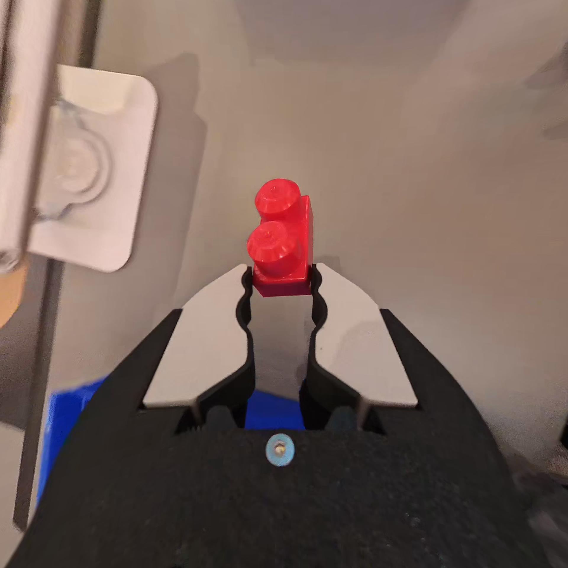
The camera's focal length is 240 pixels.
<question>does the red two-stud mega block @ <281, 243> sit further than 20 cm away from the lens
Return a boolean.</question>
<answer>False</answer>
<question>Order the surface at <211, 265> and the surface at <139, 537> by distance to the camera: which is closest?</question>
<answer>The surface at <139, 537></answer>
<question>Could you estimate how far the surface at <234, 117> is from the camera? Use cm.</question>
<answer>26.1 cm</answer>
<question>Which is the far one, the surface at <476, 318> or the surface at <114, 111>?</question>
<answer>The surface at <114, 111></answer>
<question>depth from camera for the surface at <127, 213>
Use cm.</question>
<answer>28.3 cm</answer>
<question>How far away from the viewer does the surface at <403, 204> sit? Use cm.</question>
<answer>23.9 cm</answer>
